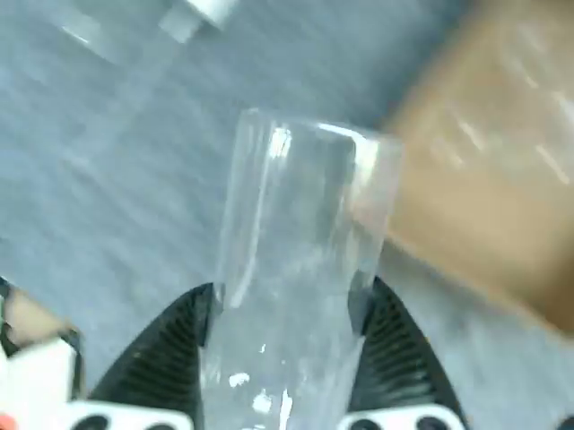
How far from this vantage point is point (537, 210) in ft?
0.76

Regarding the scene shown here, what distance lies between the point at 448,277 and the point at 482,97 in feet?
0.34

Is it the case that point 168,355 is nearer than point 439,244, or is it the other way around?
point 168,355

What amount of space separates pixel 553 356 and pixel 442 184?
0.13m

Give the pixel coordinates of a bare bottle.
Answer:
(296,198)

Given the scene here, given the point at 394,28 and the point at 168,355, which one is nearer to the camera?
the point at 168,355

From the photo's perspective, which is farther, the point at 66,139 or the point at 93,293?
the point at 93,293

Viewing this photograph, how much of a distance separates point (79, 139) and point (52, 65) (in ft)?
0.13

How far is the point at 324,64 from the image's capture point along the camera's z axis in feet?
0.71

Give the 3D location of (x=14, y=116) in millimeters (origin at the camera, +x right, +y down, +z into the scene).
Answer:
(-159, -56, 227)

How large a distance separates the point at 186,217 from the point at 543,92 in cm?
20.9

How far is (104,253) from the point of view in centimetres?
24.4

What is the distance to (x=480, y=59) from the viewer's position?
212 millimetres

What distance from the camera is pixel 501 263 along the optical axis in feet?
0.78

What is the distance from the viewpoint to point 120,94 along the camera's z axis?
22.3 cm

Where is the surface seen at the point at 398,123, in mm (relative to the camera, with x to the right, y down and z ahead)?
(55, -51, 221)

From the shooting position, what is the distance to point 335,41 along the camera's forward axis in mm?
213

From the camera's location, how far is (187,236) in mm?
241
